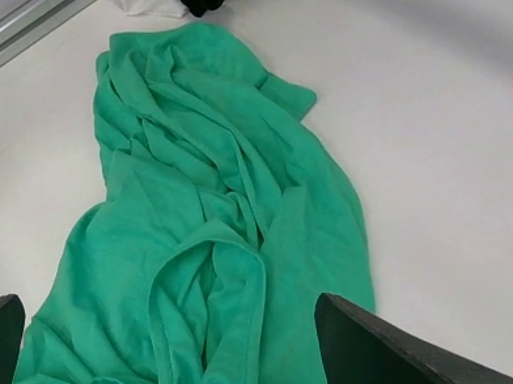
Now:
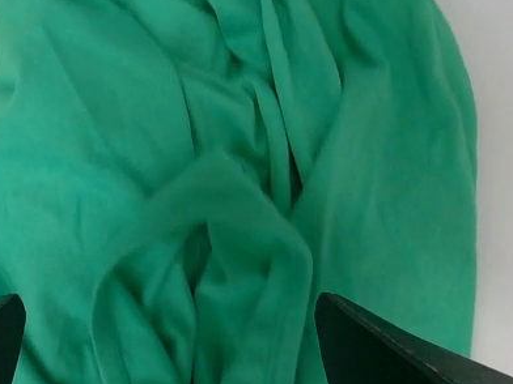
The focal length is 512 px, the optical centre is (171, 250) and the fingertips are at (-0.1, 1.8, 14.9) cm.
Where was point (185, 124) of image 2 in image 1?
[199, 211]
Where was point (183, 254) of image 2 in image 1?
[200, 276]
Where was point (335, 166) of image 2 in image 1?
[279, 229]
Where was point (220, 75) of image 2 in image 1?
[219, 192]
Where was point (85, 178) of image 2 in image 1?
[149, 239]
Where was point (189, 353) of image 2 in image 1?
[202, 329]
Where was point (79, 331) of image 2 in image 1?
[140, 330]
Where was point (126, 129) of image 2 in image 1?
[170, 213]
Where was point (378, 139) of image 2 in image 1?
[302, 217]
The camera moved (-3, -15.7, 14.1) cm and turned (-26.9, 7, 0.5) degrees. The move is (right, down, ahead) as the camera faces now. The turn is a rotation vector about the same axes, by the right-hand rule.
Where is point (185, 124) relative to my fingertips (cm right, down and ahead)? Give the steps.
Match in image 1: (199, 211)
Lens distortion: small
With the camera's turn undone = (199, 211) rotated by (26.9, -7, -0.5) degrees = (133, -61)
Parallax in y = -61 - 124 = -185 px
Pixels from centre = -61 - 250 = -311 px
Depth = (focal length × move down - pixels from centre × move ahead) / parallax = (512 × (-15.7) - (-311) × 14.1) / (-185) = (-8038.4 - (-4385.1)) / (-185) = -3653.3 / (-185) = 19.7 cm
Right of the camera = (x - centre x) × depth / focal length = (185 - 171) × 19.7 / 512 = 0.5 cm
Down from the camera = (y - centre y) × depth / focal length = (124 - 250) × 19.7 / 512 = -4.8 cm
Offset = (right, down, depth) - fingertips = (0.5, -4.8, 19.7) - (-0.1, 1.8, 14.9) = (0.6, -6.6, 4.8) cm
Would closing now pinch that exact spot? no
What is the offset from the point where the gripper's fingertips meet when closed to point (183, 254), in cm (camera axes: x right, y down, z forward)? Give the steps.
Match in image 1: (200, 276)
Lens distortion: small
With the camera's turn undone = (200, 276) rotated by (26.9, -7, -0.5) degrees = (135, 22)
Parallax in y = 22 - 254 = -232 px
Pixels from centre = 22 - 250 = -228 px
Depth = (focal length × move down - pixels from centre × move ahead) / parallax = (512 × (-15.7) - (-228) × 14.1) / (-232) = (-8038.4 - (-3214.8)) / (-232) = -4823.6 / (-232) = 20.8 cm
Right of the camera = (x - centre x) × depth / focal length = (183 - 171) × 20.8 / 512 = 0.5 cm
Down from the camera = (y - centre y) × depth / focal length = (254 - 250) × 20.8 / 512 = 0.2 cm
Offset = (right, down, depth) - fingertips = (0.5, 0.2, 20.8) - (-0.1, 1.8, 14.9) = (0.6, -1.6, 5.9) cm
Would closing now pinch that exact spot? no
